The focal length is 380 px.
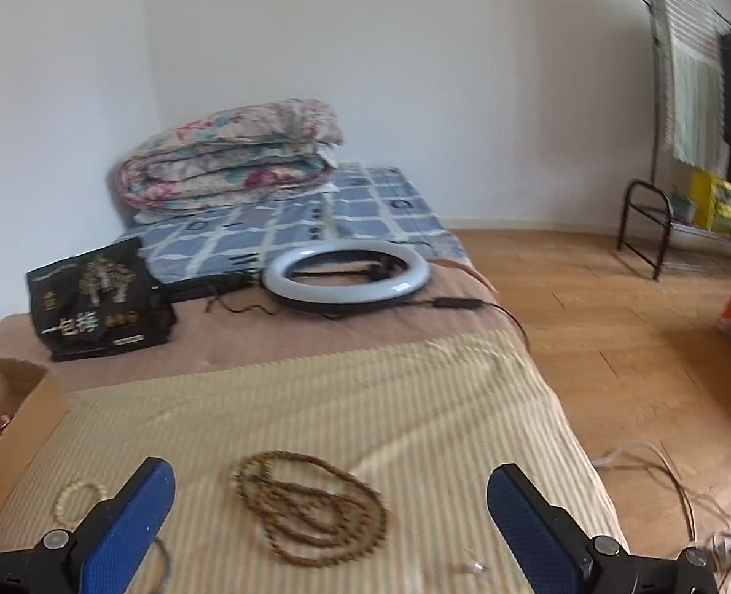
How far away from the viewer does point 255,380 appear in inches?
15.51

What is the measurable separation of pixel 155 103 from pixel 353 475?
1.755m

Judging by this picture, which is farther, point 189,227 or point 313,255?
point 189,227

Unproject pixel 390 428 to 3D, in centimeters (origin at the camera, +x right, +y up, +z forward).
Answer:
(2.4, -11.8, 32.9)

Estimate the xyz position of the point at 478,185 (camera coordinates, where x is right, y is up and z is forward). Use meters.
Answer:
(0.534, 0.530, 1.674)

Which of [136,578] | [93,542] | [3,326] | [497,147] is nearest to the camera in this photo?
[93,542]

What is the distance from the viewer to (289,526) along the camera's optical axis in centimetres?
24.4

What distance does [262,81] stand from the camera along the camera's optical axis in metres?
1.388

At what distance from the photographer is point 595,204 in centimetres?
170.9

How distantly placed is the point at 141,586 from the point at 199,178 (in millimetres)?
1166

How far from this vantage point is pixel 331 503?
0.262m

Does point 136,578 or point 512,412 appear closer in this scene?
point 136,578

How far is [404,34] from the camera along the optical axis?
52.20 inches

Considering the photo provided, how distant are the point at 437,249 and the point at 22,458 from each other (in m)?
0.745

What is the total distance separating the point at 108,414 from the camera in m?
0.346

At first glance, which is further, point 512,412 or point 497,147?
point 497,147

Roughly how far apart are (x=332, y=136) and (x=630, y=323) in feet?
3.719

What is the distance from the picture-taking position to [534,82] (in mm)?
1423

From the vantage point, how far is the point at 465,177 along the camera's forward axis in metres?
1.655

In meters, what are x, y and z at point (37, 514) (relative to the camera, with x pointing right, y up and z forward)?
(-0.321, -0.202, 0.217)

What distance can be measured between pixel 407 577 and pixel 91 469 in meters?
0.319

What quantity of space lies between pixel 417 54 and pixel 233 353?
150.5cm

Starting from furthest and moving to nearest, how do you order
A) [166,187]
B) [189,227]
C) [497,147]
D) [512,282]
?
[497,147], [512,282], [166,187], [189,227]
